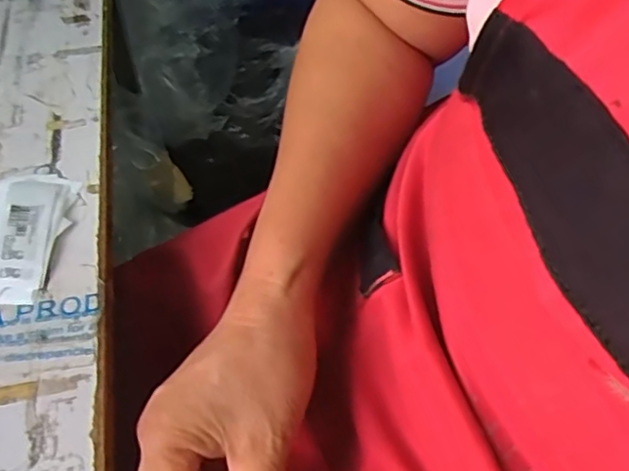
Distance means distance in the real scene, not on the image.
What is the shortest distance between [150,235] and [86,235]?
1.727 ft

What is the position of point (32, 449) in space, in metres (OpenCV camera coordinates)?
(-0.143, 0.109, 0.292)

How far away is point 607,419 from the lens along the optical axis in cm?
20.8

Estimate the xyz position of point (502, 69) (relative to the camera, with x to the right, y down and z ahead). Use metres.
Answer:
(0.062, -0.055, 0.201)

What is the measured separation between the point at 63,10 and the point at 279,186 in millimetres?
363

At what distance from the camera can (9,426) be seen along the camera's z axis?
0.30 meters

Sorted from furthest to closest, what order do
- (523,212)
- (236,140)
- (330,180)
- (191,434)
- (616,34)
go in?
1. (236,140)
2. (330,180)
3. (191,434)
4. (523,212)
5. (616,34)

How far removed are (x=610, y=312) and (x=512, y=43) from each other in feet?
0.29

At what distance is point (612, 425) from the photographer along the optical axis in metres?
0.21

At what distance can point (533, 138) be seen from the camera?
0.20 metres

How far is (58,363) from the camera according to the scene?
32.2cm

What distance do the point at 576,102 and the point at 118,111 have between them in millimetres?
740

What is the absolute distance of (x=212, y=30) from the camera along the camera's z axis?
3.111 feet

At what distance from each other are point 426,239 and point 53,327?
21.7 centimetres

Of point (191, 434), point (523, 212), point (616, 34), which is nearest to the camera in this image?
point (616, 34)

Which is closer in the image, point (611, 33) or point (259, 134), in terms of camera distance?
point (611, 33)

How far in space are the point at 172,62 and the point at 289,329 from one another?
760 millimetres

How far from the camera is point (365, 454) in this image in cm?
28.7

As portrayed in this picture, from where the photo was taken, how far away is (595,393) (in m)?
0.21

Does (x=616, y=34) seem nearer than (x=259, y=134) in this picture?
Yes

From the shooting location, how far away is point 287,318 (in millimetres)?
266

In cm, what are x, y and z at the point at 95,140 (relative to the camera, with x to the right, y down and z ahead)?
(-16.2, -7.0, 43.6)

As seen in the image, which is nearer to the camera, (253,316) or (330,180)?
(253,316)
